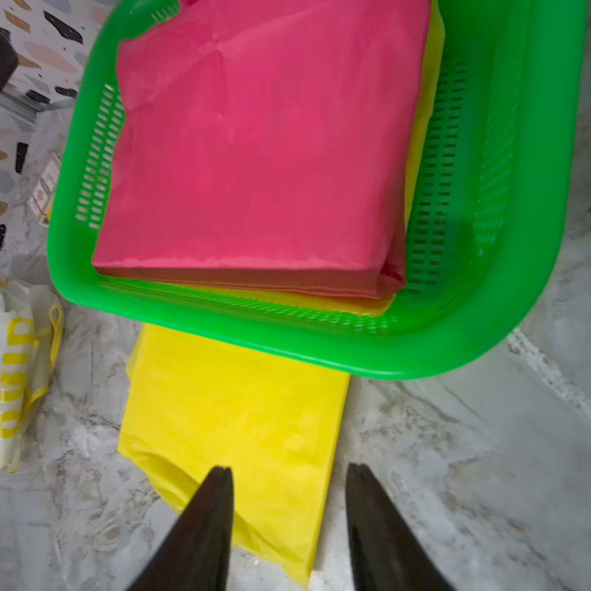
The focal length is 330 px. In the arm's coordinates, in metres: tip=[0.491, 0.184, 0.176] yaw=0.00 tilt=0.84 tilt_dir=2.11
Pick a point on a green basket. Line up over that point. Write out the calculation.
Green basket: pixel (427, 335)
Where the gripper would land: (406, 423)
Error right in the image ≈ 0.030 m
Error up in the image ≈ 0.044 m
Image right, in the arm's axes = (cos(yaw), sin(yaw)) = (cos(0.00), sin(0.00)) = (1.000, 0.000)
Image up, in the arm's axes = (-sin(yaw), cos(yaw)) = (0.000, 1.000)
Move = error right × image right + error up × image up = 0.030 × (1.000, 0.000) + 0.044 × (0.000, 1.000) = (0.030, 0.044) m
Target = tip + move = (0.491, 0.184) + (0.030, 0.044) = (0.521, 0.228) m
Distance to move = √(0.030² + 0.044²) = 0.053 m
Lined up already (within 0.02 m)? 0.053 ≥ 0.02, so no
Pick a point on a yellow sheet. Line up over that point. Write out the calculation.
Yellow sheet: pixel (224, 405)
Where the gripper would land: (406, 423)
Error right in the image ≈ -0.147 m
Error up in the image ≈ 0.006 m
Image right, in the arm's axes = (cos(yaw), sin(yaw)) = (cos(0.00), sin(0.00)) = (1.000, 0.000)
Image up, in the arm's axes = (-sin(yaw), cos(yaw)) = (0.000, 1.000)
Move = error right × image right + error up × image up = -0.147 × (1.000, 0.000) + 0.006 × (0.000, 1.000) = (-0.147, 0.006) m
Target = tip + move = (0.491, 0.184) + (-0.147, 0.006) = (0.344, 0.190) m
Distance to move = √((-0.147)² + 0.006²) = 0.147 m
Lined up already (within 0.02 m)? 0.147 ≥ 0.02, so no
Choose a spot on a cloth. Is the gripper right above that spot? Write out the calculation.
Cloth: pixel (260, 167)
Where the gripper would land: (406, 423)
Error right in the image ≈ -0.069 m
Error up in the image ≈ 0.158 m
Image right, in the arm's axes = (cos(yaw), sin(yaw)) = (cos(0.00), sin(0.00)) = (1.000, 0.000)
Image up, in the arm's axes = (-sin(yaw), cos(yaw)) = (0.000, 1.000)
Move = error right × image right + error up × image up = -0.069 × (1.000, 0.000) + 0.158 × (0.000, 1.000) = (-0.069, 0.158) m
Target = tip + move = (0.491, 0.184) + (-0.069, 0.158) = (0.422, 0.342) m
Distance to move = √((-0.069)² + 0.158²) = 0.172 m
Lined up (within 0.02 m)? 0.172 ≥ 0.02, so no
